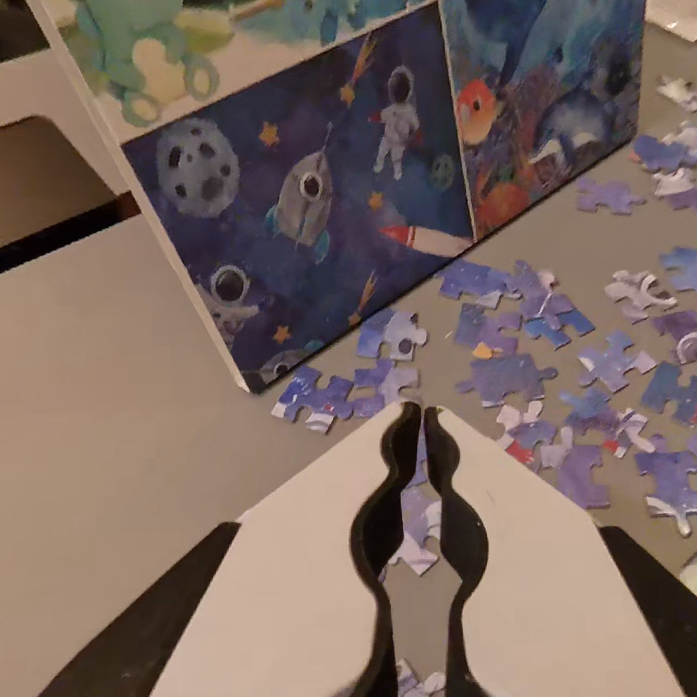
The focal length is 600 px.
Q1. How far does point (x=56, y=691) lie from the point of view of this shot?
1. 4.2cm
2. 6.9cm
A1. 2. 6.9cm

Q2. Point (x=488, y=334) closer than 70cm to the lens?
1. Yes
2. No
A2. 1. Yes

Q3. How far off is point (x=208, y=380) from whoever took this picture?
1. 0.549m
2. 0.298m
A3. 2. 0.298m

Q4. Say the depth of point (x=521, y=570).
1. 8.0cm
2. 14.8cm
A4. 1. 8.0cm

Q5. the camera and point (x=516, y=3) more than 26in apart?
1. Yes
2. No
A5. 2. No

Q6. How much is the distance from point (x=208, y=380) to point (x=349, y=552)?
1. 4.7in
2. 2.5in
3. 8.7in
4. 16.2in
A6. 3. 8.7in

